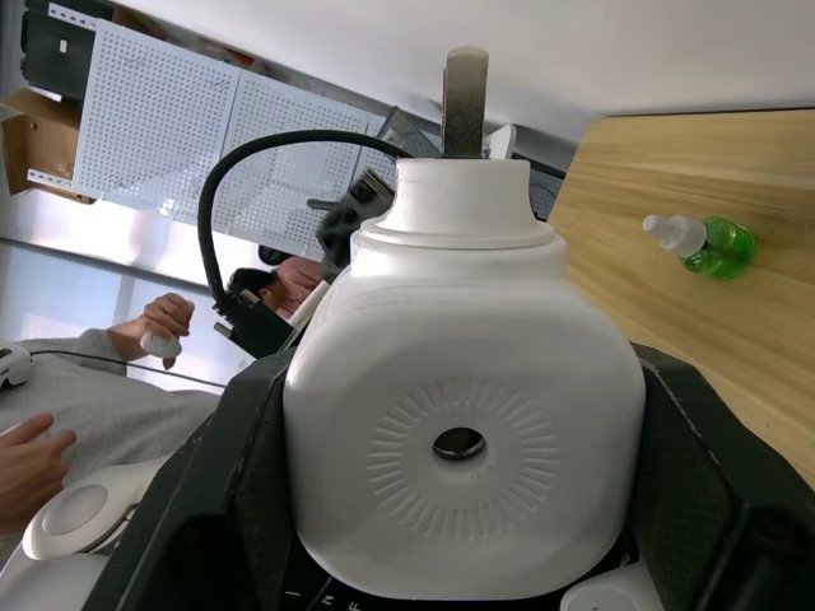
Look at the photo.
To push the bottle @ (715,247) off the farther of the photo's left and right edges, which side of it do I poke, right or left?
right
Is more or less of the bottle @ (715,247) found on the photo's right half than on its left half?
more
